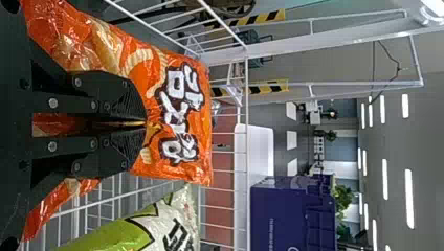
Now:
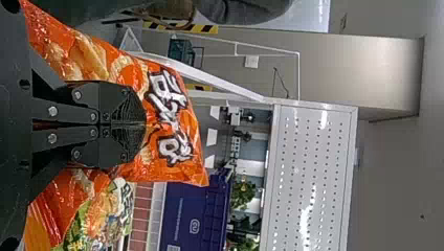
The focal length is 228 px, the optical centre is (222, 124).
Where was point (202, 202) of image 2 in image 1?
[301, 223]
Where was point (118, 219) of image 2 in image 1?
out of view
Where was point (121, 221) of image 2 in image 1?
out of view
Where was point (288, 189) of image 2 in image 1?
out of view
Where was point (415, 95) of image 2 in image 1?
out of view
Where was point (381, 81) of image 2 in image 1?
out of view
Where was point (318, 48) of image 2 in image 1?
out of view
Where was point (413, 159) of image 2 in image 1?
out of view
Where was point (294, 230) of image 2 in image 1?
out of view
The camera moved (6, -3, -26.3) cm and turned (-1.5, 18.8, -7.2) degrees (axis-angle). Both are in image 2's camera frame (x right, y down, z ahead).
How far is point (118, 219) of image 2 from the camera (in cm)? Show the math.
Match in image 1: out of view, so can't triangulate
Depth ~ 45.3 cm
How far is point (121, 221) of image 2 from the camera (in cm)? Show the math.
Match in image 1: out of view, so can't triangulate
Depth ~ 46.8 cm
